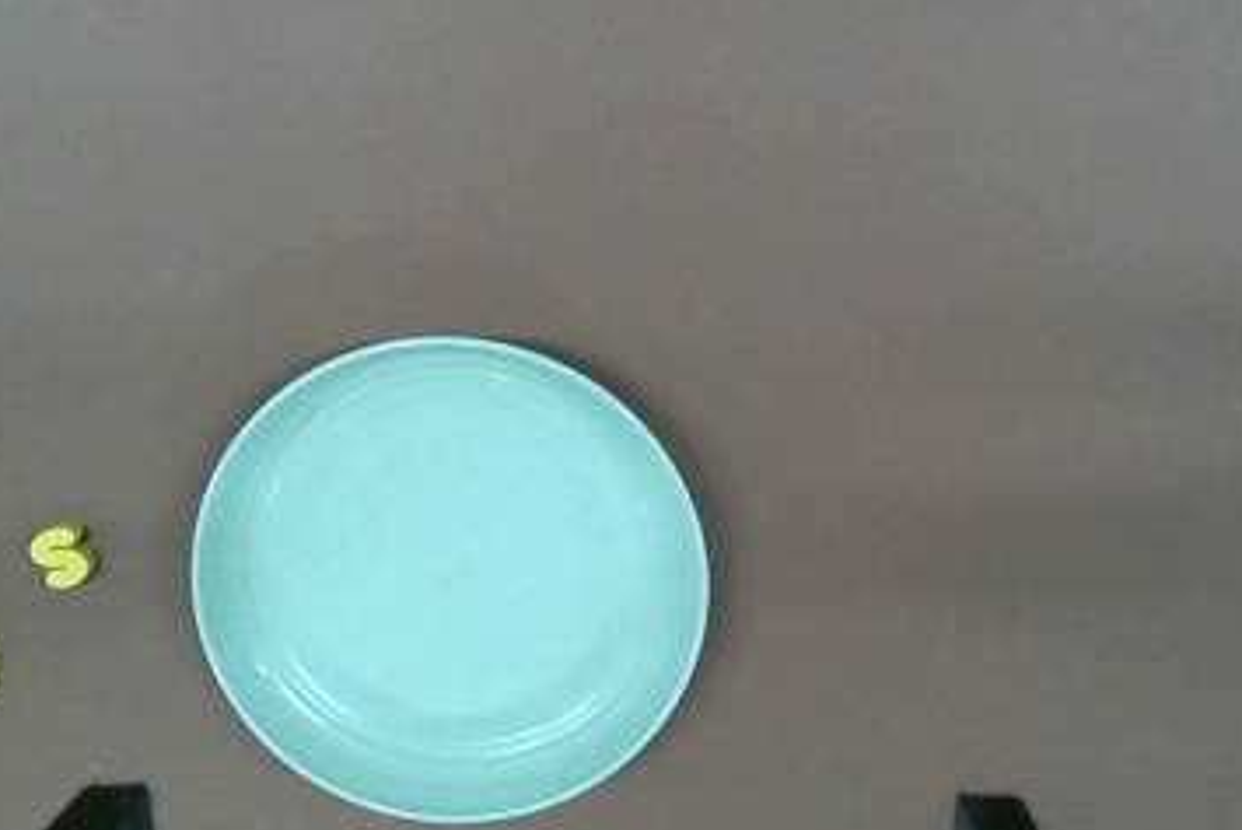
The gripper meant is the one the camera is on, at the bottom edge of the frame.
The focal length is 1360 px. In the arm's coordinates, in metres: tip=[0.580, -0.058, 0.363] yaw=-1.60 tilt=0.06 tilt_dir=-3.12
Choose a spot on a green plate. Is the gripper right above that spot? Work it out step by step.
Green plate: at (453, 576)
Going straight down, the gripper lands at: (615, 319)
Offset right in the picture ≈ -0.065 m
Offset up in the picture ≈ -0.104 m
Picture right, in the arm's axes = (cos(yaw), sin(yaw)) = (cos(-1.60), sin(-1.60)) = (-0.029, -1.000)
Picture up, in the arm's axes = (-sin(yaw), cos(yaw)) = (1.000, -0.029)
Move = offset right × picture right + offset up × picture up = -0.065 × (-0.029, -1.000) + (-0.104) × (1.000, -0.029) = (-0.102, 0.068) m
Target = tip + move = (0.580, -0.058) + (-0.102, 0.068) = (0.478, 0.010) m
Length of the move = √((-0.102)² + 0.068²) = 0.123 m
Lined up (within 0.02 m)? 0.123 ≥ 0.02, so no
